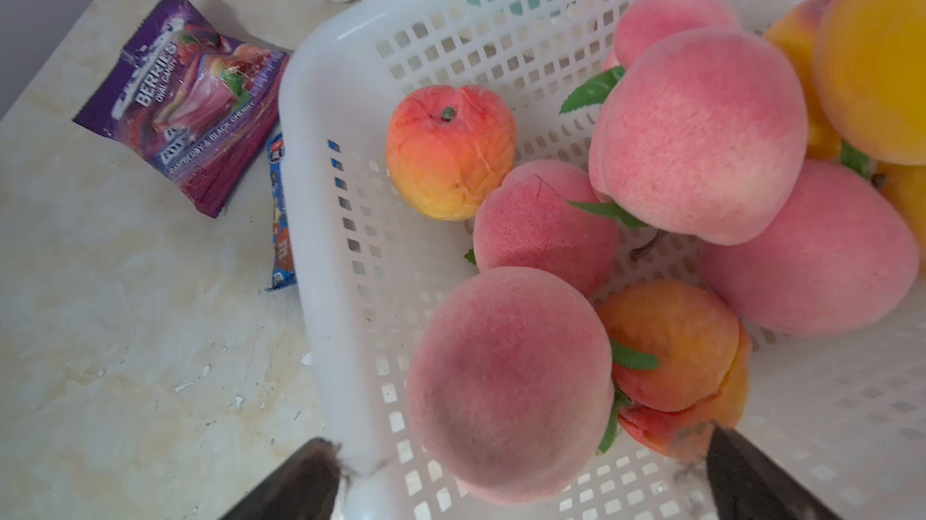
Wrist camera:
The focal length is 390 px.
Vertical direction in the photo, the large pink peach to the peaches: up.
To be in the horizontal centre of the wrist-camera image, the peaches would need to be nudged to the left.
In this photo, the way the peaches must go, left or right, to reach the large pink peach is left.
